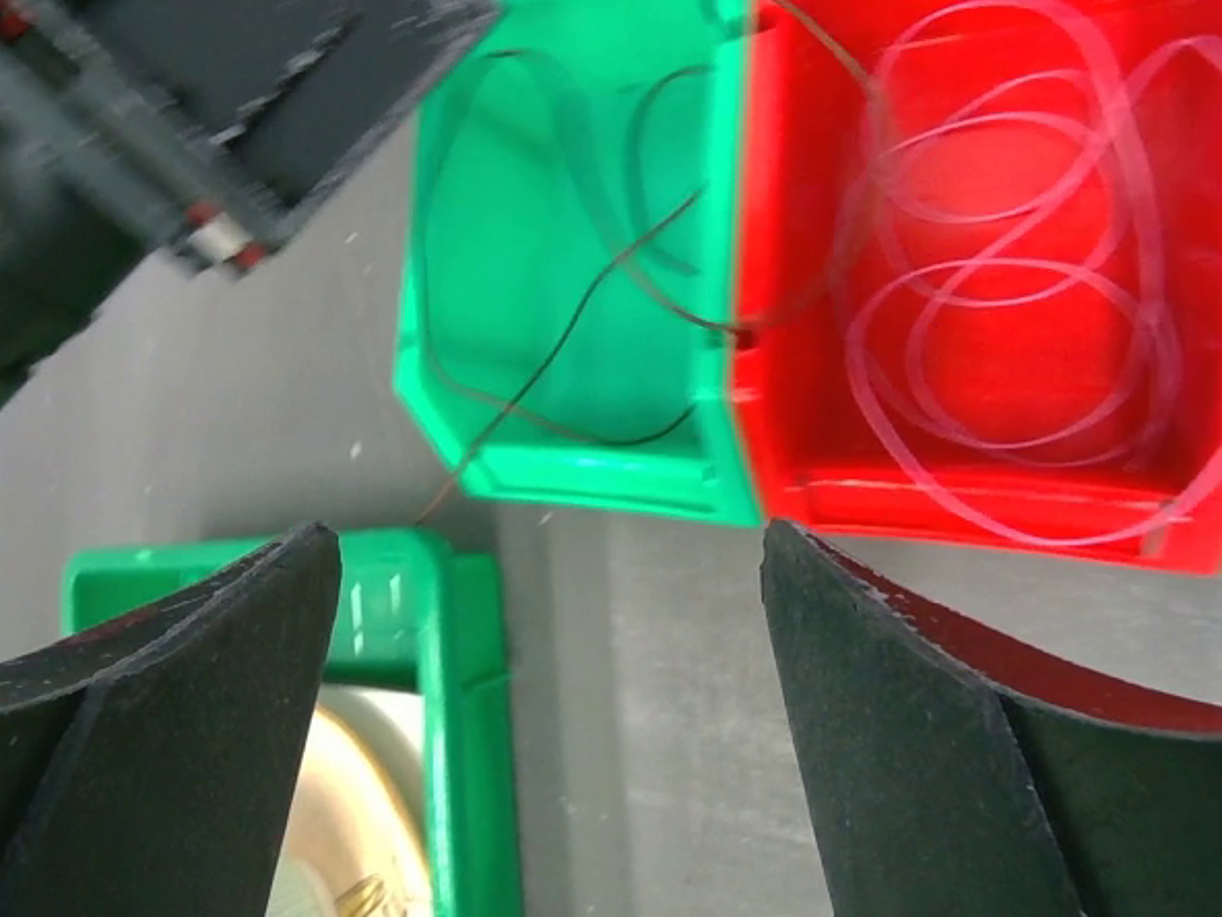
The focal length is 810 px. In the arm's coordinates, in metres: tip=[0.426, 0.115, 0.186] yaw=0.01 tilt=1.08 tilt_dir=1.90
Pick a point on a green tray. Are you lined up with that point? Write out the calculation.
Green tray: pixel (420, 606)
Going straight down, the gripper lands at: (785, 533)
Gap right in the image ≈ -0.120 m
Gap up in the image ≈ -0.027 m
Image right, in the arm's axes = (cos(yaw), sin(yaw)) = (cos(0.01), sin(0.01)) = (1.000, 0.010)
Image up, in the arm's axes = (-sin(yaw), cos(yaw)) = (-0.010, 1.000)
Move = gap right × image right + gap up × image up = -0.120 × (1.000, 0.010) + (-0.027) × (-0.010, 1.000) = (-0.120, -0.028) m
New position = tip + move = (0.426, 0.115) + (-0.120, -0.028) = (0.306, 0.087) m
Distance to move = √((-0.120)² + (-0.028)²) = 0.123 m
Lined up (within 0.02 m)? 0.123 ≥ 0.02, so no
